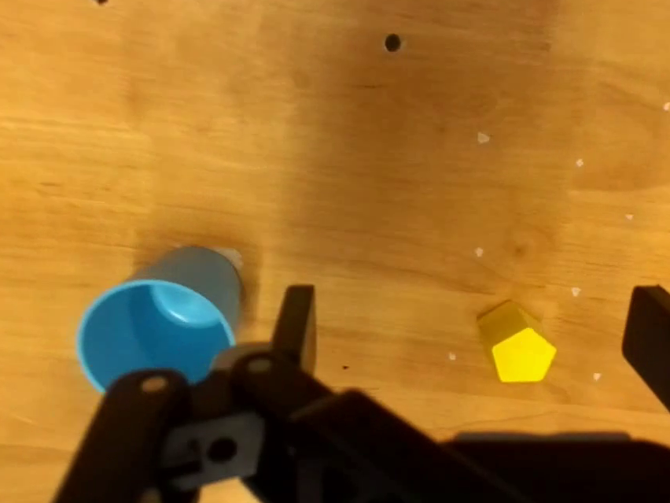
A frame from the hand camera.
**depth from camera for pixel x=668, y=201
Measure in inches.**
About 14in

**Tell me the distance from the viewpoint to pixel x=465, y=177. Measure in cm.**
About 36cm

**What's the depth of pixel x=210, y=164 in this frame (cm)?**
About 36cm

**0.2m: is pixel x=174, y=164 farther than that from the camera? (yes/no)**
Yes

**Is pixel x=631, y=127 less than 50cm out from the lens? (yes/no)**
Yes

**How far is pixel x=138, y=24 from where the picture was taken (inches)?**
About 13in

